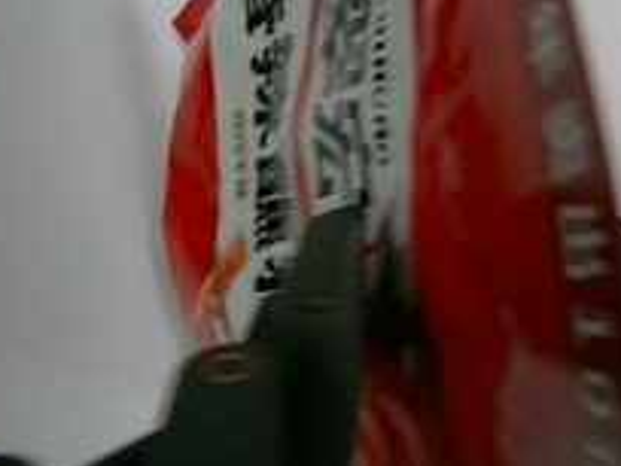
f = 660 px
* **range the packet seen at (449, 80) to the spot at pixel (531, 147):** 0.017 m
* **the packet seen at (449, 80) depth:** 0.081 m
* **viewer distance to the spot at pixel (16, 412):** 0.247 m
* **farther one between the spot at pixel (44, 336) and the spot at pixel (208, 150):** the spot at pixel (44, 336)
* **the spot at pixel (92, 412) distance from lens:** 0.249 m
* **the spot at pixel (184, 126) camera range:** 0.219 m
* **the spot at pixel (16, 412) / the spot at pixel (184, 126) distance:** 0.118 m
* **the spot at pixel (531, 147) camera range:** 0.069 m
